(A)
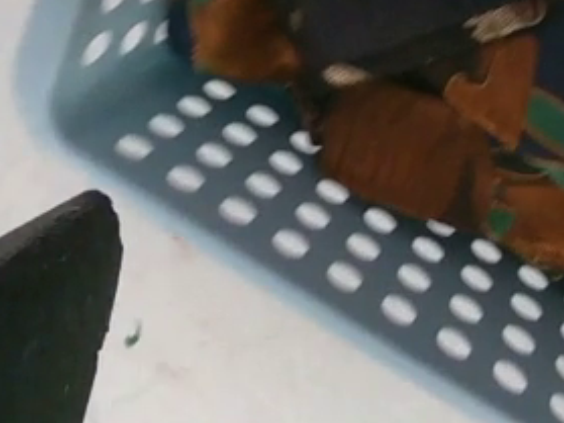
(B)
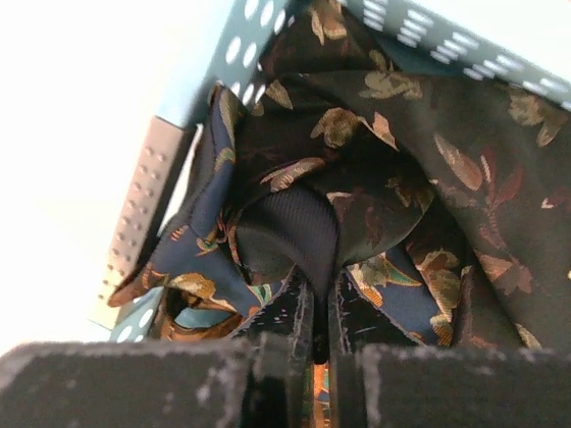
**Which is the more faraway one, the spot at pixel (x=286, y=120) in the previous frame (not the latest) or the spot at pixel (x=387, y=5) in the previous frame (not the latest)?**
the spot at pixel (x=286, y=120) in the previous frame (not the latest)

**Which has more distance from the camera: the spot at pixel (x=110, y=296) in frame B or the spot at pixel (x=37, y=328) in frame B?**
the spot at pixel (x=37, y=328) in frame B

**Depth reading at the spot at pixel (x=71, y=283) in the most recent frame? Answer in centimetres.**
26.5 centimeters

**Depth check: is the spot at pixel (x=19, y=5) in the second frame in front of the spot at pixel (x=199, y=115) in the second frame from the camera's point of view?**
no

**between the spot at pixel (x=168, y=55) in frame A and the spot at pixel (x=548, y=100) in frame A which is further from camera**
the spot at pixel (x=168, y=55) in frame A

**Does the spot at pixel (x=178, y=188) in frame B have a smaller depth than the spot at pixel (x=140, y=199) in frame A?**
yes

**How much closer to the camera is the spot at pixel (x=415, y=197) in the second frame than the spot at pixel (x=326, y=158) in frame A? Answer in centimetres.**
7.0 centimeters

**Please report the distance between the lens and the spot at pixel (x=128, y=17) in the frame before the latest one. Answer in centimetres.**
20.5 centimeters

